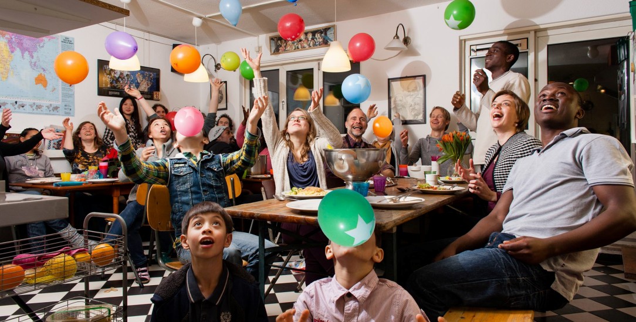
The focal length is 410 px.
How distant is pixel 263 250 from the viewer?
183cm

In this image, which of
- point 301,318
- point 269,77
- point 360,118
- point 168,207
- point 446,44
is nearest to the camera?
point 301,318

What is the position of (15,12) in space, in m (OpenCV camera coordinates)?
(-0.81, -0.40, 1.09)

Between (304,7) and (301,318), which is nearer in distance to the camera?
(301,318)

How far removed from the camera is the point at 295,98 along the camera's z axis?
6328 millimetres

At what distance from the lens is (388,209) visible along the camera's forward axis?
1647mm

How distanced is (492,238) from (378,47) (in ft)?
13.9

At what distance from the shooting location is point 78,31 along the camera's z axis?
538 cm

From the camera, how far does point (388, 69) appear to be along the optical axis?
5402 mm

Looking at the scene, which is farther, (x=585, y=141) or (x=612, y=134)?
(x=612, y=134)

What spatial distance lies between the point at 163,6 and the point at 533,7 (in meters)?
4.39

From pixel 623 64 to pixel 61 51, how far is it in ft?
20.4

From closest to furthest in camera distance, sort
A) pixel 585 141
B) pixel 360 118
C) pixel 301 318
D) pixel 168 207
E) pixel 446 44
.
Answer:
pixel 301 318 < pixel 585 141 < pixel 168 207 < pixel 360 118 < pixel 446 44

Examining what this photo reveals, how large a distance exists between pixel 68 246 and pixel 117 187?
2.31 meters

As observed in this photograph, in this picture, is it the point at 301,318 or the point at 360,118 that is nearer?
the point at 301,318

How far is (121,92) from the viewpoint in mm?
5938

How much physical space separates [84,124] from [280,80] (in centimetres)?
281

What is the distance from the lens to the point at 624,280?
3246 mm

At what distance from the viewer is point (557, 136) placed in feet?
4.93

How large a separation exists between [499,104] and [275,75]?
15.1 ft

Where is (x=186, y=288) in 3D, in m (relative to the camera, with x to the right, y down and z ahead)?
(-0.47, 0.45, 1.45)

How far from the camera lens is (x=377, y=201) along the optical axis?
1.73 meters

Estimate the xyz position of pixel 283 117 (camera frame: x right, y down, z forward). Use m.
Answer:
(-0.54, -0.69, 6.39)
